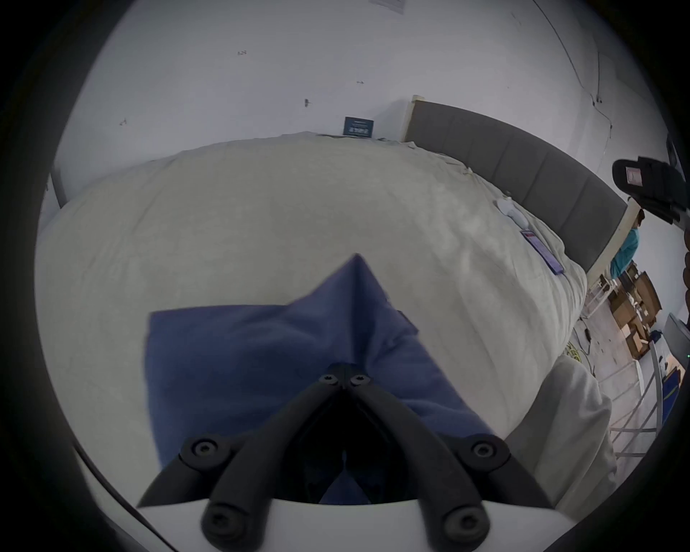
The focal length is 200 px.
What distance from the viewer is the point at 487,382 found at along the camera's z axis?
15.7 centimetres

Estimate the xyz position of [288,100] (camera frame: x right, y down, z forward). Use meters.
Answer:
(-0.276, -0.857, 0.720)

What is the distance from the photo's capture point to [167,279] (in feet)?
0.559

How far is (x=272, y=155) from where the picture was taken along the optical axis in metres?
0.490

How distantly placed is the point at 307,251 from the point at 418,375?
176mm

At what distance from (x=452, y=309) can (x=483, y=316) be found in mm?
50

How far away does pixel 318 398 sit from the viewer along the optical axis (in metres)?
0.074

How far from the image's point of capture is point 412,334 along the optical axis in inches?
6.51

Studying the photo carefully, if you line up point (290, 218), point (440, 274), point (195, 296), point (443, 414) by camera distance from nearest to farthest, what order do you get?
point (443, 414), point (195, 296), point (440, 274), point (290, 218)

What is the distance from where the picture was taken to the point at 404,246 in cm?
27.6

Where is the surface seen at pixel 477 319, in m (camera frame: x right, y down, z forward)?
(0.158, 0.052, 0.208)

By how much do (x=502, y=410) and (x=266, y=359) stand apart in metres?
0.232

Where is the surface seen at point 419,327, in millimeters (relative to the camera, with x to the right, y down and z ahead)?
(73, 50, 190)

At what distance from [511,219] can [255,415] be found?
0.731 meters

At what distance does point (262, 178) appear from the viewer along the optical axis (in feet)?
1.172

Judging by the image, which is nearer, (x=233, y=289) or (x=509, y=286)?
(x=233, y=289)

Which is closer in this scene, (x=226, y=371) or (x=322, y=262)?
(x=226, y=371)

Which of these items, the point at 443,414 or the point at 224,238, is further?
the point at 224,238

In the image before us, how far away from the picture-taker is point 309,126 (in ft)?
2.815

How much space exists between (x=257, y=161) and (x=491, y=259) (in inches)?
22.22

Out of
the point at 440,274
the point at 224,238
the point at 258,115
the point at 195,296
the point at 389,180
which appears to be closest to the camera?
the point at 195,296

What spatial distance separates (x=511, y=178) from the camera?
51.1 cm

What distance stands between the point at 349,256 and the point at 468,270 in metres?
0.179
